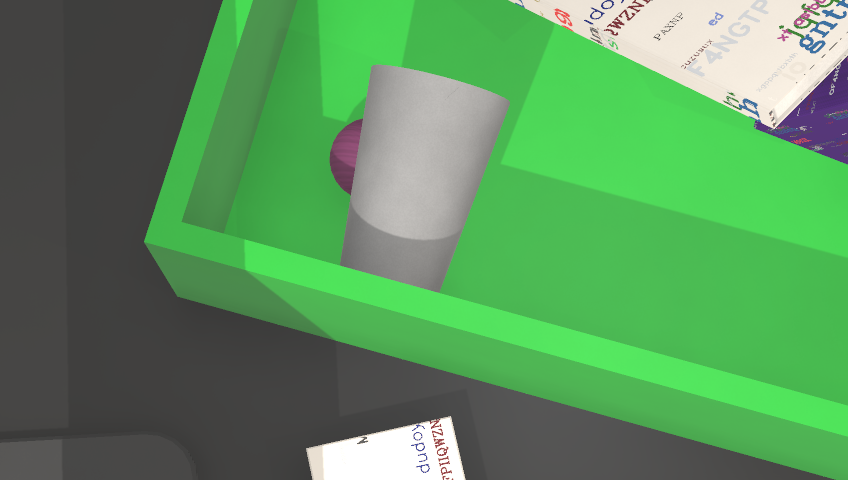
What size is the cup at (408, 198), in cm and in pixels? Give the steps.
True size ≈ 9.9 cm
Edge pixels: (387, 278), (442, 77)
Size in the image = √((442 - 387)² + (278 - 77)²) = 208 px
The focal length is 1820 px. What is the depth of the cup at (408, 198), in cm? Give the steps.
Depth = focal length × true size / size in the image = 1820 × 9.9 / 208 = 86.6 cm
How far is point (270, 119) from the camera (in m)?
0.967
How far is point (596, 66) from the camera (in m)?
0.974
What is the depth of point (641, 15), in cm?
85.6
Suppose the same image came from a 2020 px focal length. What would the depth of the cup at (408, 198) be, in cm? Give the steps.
Depth = focal length × true size / size in the image = 2020 × 9.9 / 208 = 96.1 cm
